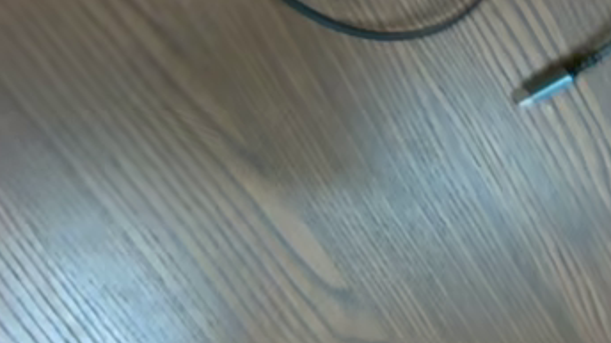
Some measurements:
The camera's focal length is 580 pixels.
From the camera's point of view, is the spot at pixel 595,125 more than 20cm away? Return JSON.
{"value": true}
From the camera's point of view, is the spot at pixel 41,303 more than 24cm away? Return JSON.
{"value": true}
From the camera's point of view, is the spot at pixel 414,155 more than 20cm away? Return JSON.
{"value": true}
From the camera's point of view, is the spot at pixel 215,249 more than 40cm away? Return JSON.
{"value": false}
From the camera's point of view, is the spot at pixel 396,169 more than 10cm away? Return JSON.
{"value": true}
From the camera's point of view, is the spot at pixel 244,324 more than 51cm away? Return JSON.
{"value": false}
